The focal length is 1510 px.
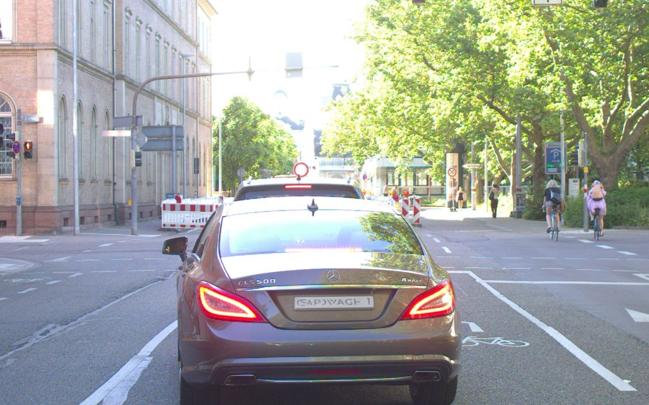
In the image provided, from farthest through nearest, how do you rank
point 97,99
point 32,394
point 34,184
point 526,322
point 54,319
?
point 97,99, point 34,184, point 54,319, point 526,322, point 32,394

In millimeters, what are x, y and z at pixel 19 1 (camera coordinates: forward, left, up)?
(48703, 9817, 6447)

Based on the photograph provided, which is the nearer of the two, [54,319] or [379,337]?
[379,337]

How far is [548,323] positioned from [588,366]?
4073mm

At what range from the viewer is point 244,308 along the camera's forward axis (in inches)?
354

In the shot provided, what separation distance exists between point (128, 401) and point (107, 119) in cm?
4634

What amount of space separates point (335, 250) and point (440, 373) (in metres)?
1.07

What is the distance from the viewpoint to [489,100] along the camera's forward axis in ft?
254

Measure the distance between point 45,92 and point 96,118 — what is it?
5.65 metres

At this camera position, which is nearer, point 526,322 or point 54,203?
point 526,322

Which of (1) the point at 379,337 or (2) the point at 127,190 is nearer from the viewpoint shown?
(1) the point at 379,337

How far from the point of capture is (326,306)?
30.2 ft

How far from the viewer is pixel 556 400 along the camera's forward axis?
422 inches

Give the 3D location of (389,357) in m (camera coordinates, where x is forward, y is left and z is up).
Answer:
(9.14, -0.39, -0.94)

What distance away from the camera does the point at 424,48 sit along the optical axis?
7966cm

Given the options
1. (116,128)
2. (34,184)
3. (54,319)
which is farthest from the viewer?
(116,128)

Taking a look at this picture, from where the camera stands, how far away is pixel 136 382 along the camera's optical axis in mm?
11904

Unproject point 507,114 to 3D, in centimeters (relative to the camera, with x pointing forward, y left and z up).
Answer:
(7458, -907, 431)

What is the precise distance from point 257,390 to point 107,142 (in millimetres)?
47989

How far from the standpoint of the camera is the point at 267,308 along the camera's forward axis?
9204 millimetres

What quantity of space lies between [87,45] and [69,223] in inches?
274

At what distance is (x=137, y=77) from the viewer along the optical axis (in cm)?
6040

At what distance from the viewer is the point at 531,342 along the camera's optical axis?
1480 cm
